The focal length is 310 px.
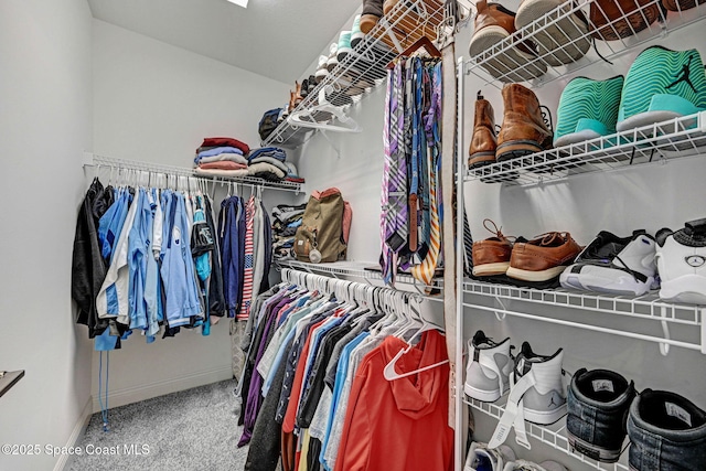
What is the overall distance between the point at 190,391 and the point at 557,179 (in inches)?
110

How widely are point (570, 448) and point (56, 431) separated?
207 centimetres

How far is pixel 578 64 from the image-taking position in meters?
0.91

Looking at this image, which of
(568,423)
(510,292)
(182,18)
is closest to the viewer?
(568,423)

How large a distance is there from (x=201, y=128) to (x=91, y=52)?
30.8 inches

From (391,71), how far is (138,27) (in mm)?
2204

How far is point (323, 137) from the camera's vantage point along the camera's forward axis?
238 centimetres

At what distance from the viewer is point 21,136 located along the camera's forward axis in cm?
109

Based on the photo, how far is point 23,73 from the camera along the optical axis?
1.11 m

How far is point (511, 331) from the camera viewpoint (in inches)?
42.1

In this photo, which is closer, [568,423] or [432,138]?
[568,423]

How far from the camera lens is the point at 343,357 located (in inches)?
42.6

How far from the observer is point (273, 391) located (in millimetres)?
1359

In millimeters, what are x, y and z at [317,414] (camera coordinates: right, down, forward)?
(-128, 638, 1089)

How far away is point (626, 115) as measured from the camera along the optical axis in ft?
2.05

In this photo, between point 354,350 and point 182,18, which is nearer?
point 354,350

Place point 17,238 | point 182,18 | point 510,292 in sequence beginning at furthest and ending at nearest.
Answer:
point 182,18 > point 17,238 > point 510,292

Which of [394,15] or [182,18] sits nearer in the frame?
[394,15]

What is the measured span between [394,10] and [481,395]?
4.56 feet

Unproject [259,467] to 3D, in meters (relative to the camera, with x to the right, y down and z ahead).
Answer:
(-0.41, 1.01, 1.33)

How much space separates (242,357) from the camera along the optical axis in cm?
247

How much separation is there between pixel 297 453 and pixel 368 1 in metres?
1.93

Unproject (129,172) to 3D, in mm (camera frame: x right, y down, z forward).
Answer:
(-1573, -443, 2148)
